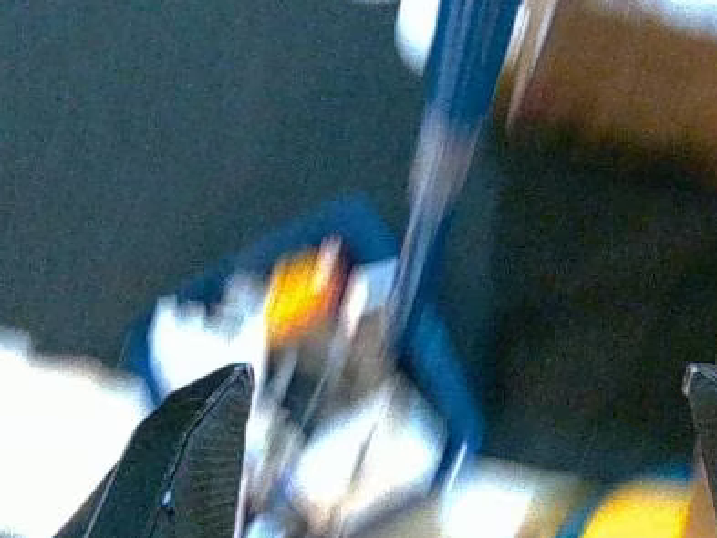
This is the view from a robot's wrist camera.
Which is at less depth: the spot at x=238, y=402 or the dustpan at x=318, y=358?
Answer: spot at x=238, y=402
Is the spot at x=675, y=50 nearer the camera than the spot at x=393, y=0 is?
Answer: yes
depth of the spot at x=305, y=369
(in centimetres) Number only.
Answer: 64
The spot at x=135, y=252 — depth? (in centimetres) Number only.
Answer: 74
